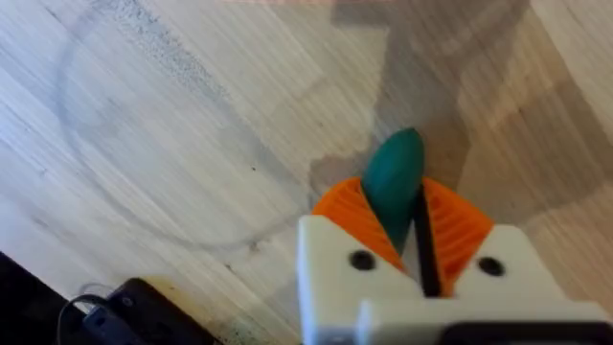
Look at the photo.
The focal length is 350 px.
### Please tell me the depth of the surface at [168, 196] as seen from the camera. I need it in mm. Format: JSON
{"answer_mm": 225}

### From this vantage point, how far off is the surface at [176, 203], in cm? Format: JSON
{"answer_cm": 22.7}

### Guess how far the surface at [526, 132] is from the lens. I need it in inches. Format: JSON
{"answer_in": 7.3}

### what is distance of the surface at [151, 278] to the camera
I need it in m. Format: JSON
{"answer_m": 0.256}

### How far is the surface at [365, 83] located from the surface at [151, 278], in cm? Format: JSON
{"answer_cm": 20.4}

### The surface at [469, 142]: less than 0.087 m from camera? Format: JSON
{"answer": false}

